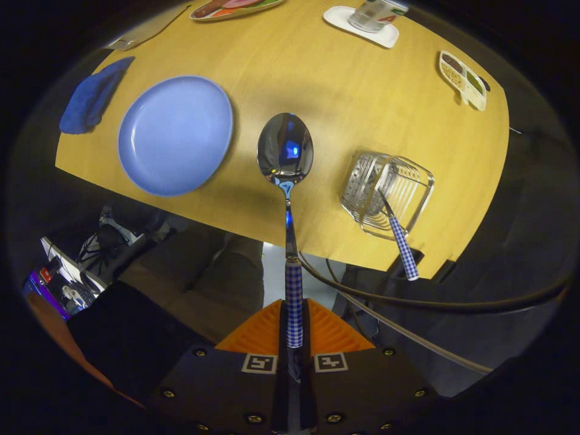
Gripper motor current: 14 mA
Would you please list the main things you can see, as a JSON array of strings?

["table", "plate", "spoon", "blue cloth", "metal utensil holder", "utensil with a checkered handle", "can", "white tray", "gripper", "cables"]

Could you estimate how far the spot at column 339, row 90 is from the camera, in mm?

232

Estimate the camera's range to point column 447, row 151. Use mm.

264

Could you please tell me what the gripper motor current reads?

The gripper motor current reads 14 mA.

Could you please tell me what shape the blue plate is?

The blue plate is round.

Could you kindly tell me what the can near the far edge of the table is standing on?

The can is standing on a small white tray.

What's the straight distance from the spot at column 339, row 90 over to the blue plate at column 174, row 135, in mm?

259

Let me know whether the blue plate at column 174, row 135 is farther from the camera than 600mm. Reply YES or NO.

NO

